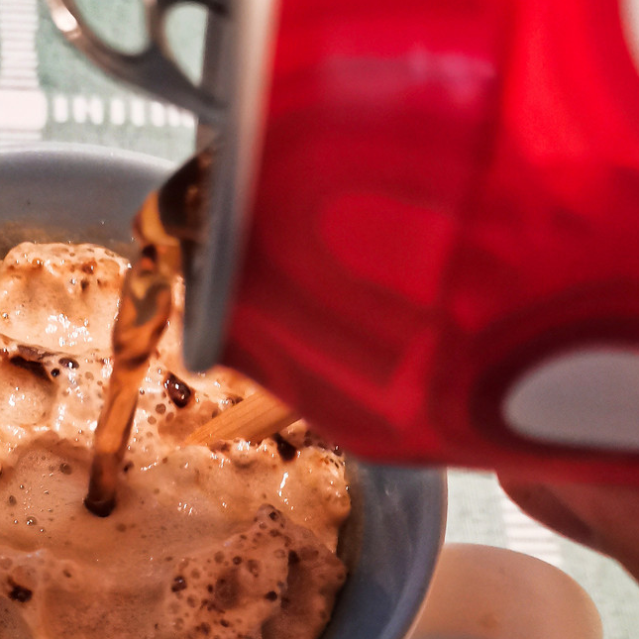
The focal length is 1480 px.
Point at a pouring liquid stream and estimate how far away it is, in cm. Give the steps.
Pixel: (143, 317)
Opposite edges: (91, 509), (194, 157)
Size in the image = √((194 - 91)² + (509 - 157)²) = 367 px
Actual size ≈ 4.0 cm
Depth = focal length × actual size / size in the image = 1480 × 4.0 / 367 = 16.1 cm
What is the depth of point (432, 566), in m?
0.168
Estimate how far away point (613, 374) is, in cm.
12.8
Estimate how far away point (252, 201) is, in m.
0.121
